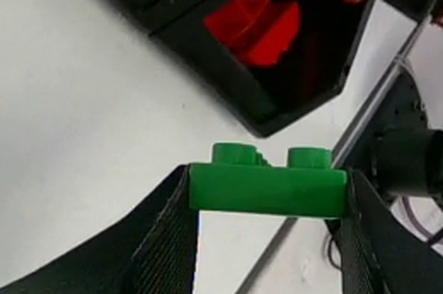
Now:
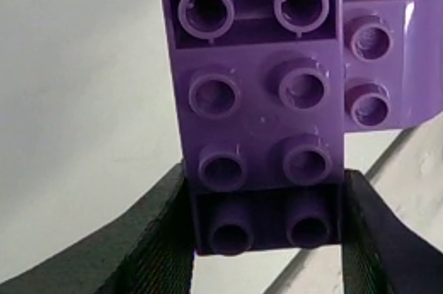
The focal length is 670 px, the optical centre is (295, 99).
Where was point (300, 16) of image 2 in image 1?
moved
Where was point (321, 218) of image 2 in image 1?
moved
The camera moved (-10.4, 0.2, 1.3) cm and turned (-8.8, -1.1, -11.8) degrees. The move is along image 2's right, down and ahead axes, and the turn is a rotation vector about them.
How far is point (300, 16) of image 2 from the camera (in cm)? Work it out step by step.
Same point in image 1: it moved, so can't triangulate
Depth by eye ≈ 11.7 cm
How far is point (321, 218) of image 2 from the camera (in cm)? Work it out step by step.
Same point in image 1: it moved, so can't triangulate
Depth by eye ≈ 13.2 cm
